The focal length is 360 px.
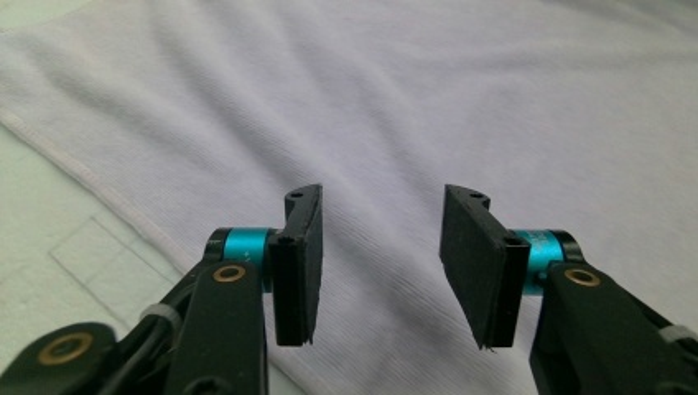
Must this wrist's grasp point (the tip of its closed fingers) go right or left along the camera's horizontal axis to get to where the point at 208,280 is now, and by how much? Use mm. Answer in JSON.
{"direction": "left", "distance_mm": 37}

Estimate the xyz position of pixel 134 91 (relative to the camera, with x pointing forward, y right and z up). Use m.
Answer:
(0.196, -0.118, 0.058)

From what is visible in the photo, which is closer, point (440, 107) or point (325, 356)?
point (325, 356)

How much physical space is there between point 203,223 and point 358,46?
0.141 metres

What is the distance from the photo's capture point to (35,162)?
0.167 metres

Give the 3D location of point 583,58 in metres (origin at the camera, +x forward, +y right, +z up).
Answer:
(0.220, 0.147, 0.086)

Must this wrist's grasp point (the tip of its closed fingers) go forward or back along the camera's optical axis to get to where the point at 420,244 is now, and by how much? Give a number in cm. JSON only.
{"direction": "forward", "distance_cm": 3.2}

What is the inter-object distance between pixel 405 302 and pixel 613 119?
15.6 centimetres

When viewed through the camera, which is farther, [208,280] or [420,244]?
[420,244]

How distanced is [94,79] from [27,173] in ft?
0.221

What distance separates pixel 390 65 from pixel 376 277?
0.428 feet

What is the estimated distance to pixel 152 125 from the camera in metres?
0.181

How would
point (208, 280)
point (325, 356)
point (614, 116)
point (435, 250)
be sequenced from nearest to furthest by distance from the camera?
point (208, 280) < point (325, 356) < point (435, 250) < point (614, 116)

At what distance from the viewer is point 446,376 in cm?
11.7

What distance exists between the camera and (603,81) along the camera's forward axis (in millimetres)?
207

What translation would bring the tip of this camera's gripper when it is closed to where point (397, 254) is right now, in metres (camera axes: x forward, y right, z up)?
(0.030, 0.009, -0.016)

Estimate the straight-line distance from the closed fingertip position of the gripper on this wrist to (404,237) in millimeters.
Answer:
38

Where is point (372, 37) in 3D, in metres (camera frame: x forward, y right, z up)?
(0.225, 0.016, 0.101)

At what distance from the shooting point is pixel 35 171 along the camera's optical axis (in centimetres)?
16.4

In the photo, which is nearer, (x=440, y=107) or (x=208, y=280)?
(x=208, y=280)

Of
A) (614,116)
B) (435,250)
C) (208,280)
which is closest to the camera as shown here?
(208,280)

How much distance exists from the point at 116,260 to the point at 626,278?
7.85 inches

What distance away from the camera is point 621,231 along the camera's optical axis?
149mm

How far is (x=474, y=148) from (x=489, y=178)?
0.019 meters

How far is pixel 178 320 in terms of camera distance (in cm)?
6.6

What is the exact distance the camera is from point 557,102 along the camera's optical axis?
196 millimetres

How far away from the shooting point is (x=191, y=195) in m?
0.158
